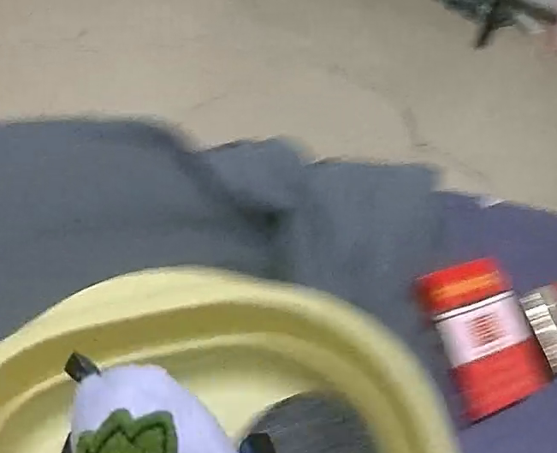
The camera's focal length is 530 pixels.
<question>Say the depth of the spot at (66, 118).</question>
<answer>about 32.7 centimetres</answer>
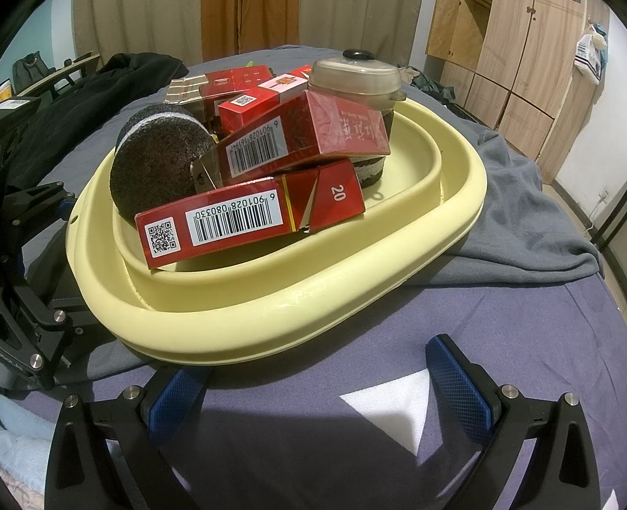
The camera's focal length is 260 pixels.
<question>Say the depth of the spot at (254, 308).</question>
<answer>about 7.2 centimetres</answer>
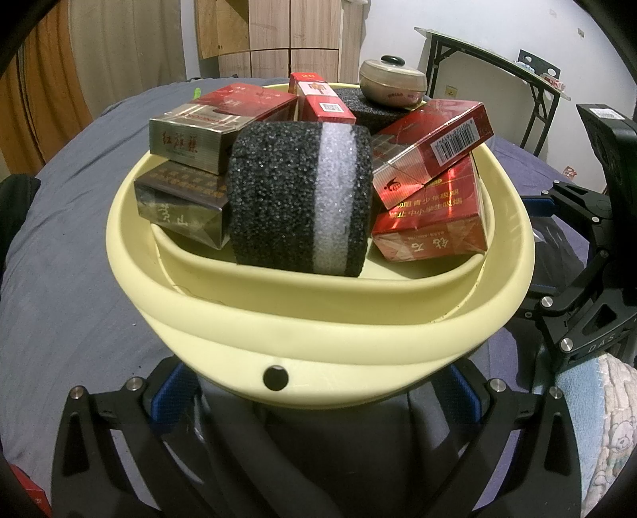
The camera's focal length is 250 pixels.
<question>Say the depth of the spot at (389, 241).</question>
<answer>about 11.5 centimetres</answer>
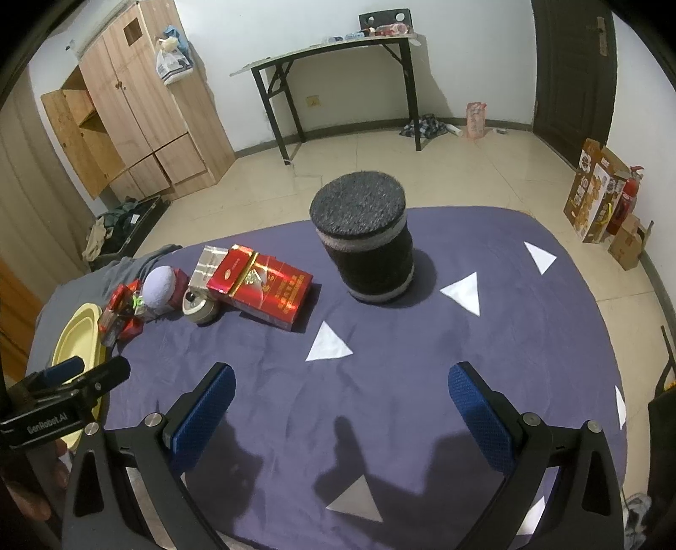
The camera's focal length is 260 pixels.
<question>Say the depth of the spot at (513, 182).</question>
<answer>about 121.1 centimetres</answer>
